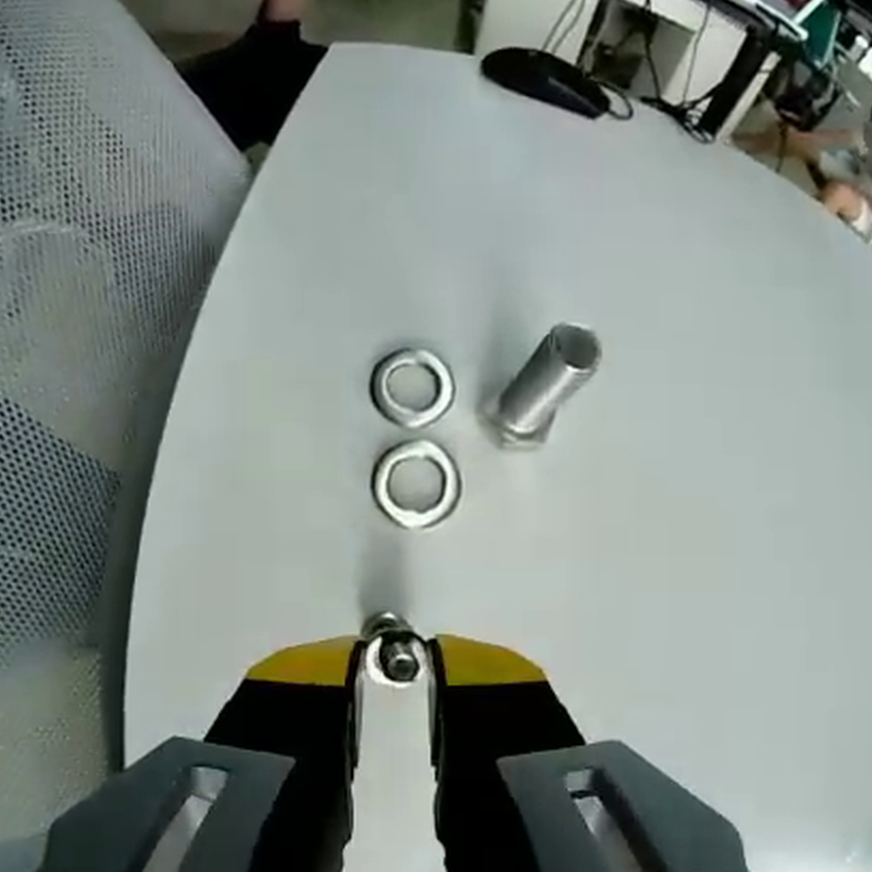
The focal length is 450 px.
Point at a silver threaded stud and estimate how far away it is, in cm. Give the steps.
Location: (545, 382)
Endpoints: (522, 366), (567, 400)
Span in the image = sqrt((567 - 522)^2 + (400 - 366)^2) = 56 px
Physical span: about 1.9 cm
Distance = focal length * physical span / span in the image = 450 * 1.9 / 56 = 15.3 cm
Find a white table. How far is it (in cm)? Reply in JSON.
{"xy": [688, 354], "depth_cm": 20.8}
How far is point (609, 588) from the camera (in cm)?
17.0
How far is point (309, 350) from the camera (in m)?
0.199
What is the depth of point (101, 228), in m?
0.172
